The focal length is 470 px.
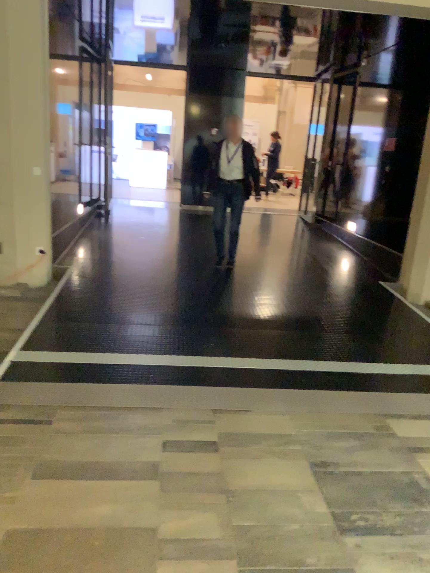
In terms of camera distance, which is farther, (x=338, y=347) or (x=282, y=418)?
(x=338, y=347)

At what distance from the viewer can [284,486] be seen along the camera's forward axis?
7.40 ft

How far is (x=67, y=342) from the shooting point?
3.54 metres

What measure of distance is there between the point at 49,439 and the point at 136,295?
2.25m

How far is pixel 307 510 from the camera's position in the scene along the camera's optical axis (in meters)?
2.11

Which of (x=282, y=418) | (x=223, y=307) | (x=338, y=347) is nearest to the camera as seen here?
(x=282, y=418)

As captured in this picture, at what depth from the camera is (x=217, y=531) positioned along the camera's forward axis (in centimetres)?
195

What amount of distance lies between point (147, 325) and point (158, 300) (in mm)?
596

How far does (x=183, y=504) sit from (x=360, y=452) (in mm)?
1046

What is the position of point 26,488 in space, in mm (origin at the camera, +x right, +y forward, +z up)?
(-844, 2117, -907)

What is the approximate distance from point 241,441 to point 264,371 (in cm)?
83

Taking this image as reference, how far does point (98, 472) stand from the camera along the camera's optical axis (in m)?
2.25

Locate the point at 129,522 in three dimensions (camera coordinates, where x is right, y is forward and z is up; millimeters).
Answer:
(-354, 1964, -981)

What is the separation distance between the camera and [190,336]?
3838mm

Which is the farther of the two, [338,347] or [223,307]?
[223,307]

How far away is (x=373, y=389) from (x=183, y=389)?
1313 millimetres

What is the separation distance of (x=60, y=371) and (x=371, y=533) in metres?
2.11

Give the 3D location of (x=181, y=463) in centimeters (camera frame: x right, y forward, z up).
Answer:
(-17, 236, -89)

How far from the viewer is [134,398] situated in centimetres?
293

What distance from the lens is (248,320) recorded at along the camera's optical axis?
425 centimetres

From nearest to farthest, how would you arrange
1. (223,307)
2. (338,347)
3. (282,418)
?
(282,418), (338,347), (223,307)

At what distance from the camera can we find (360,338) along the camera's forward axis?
4.01m
